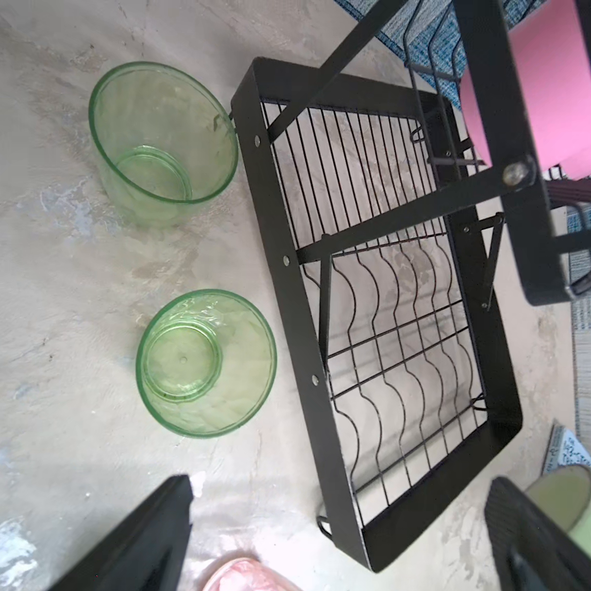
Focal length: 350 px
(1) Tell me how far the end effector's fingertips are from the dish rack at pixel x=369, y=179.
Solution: That's about 38 centimetres.
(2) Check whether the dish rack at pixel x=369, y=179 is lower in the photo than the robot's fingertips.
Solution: No.
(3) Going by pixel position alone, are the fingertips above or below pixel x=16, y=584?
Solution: The fingertips appear above pixel x=16, y=584 in the photo.
